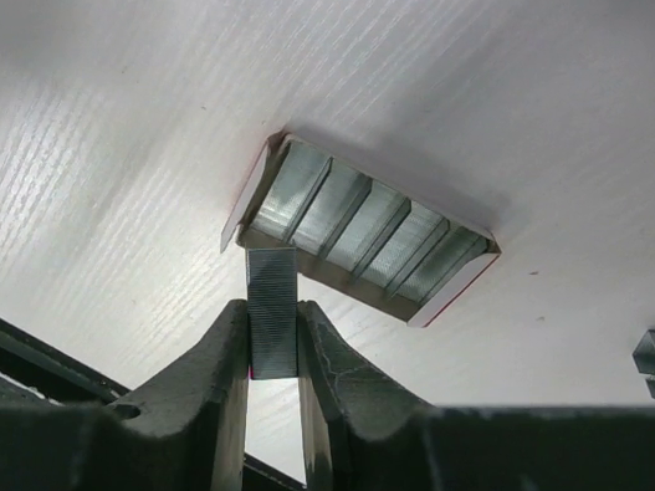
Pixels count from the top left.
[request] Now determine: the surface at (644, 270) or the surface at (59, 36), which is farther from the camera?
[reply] From the camera's viewpoint, the farther of the surface at (644, 270) and the surface at (59, 36) is the surface at (644, 270).
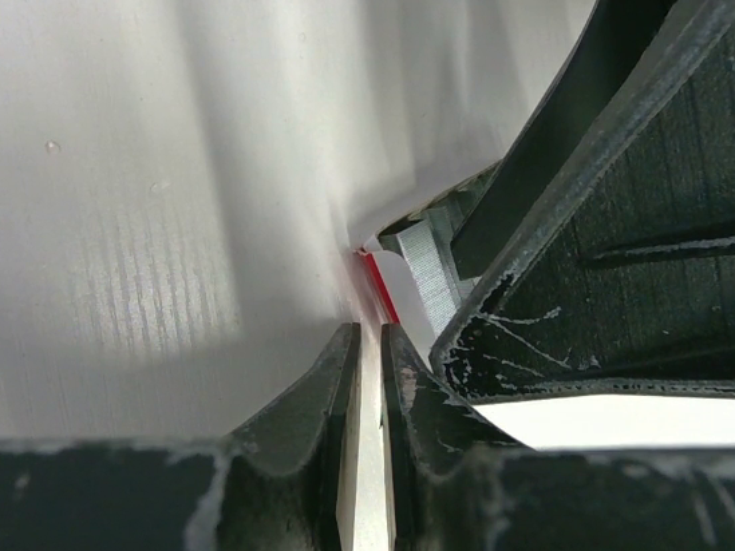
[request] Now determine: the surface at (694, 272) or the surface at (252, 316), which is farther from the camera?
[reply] From the camera's viewpoint, the farther of the surface at (694, 272) and the surface at (252, 316) is the surface at (252, 316).
